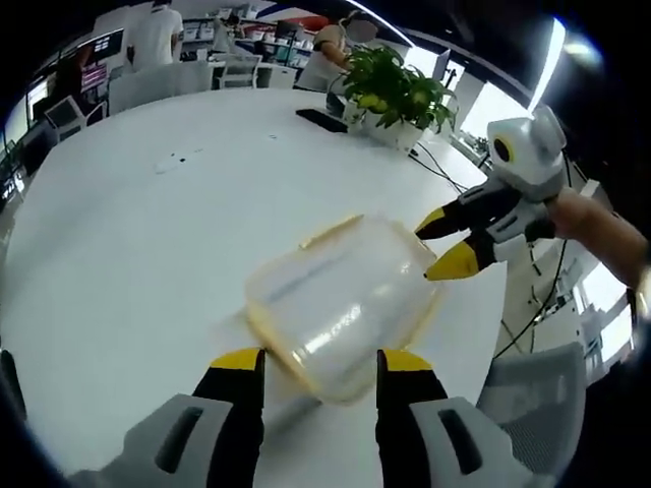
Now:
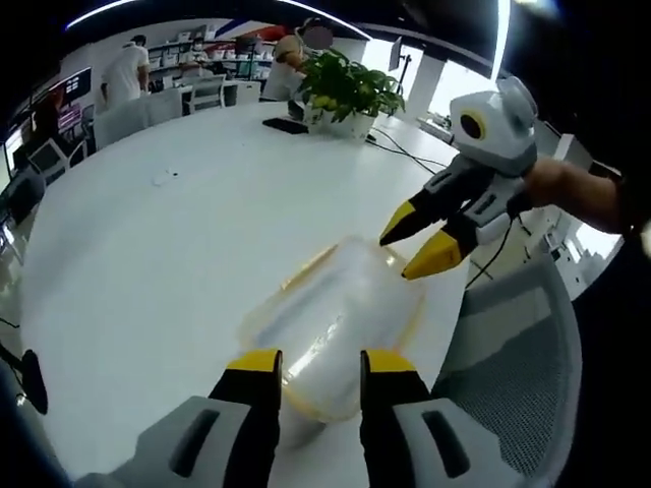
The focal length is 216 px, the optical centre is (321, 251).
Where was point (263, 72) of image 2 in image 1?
[301, 61]
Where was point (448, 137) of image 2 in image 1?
[477, 160]
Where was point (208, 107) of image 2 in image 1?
[238, 85]
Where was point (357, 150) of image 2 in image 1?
[398, 164]
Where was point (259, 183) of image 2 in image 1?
[286, 190]
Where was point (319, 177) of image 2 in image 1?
[360, 194]
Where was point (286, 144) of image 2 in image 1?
[320, 141]
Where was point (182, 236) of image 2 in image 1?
[175, 255]
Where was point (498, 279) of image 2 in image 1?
[529, 354]
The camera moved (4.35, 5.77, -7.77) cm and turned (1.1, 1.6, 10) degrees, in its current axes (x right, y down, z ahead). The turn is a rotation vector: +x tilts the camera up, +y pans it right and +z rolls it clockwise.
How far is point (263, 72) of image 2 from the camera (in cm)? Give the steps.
Same point in image 1: (301, 61)
Lens distortion: too large to triangulate
Estimated depth: about 336.8 cm
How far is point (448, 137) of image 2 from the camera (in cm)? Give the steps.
Same point in image 1: (477, 160)
Lens distortion: too large to triangulate
Estimated depth: about 249.9 cm
